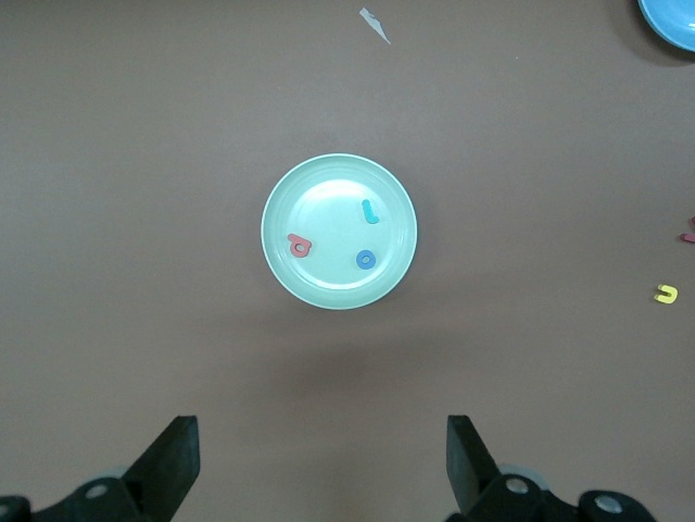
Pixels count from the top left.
How far does the hand have to reach forward to get level with the green plate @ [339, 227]? 0.395m.
In the end effector frame, what up/down move lines me up with the green plate? Up: 0.077m.
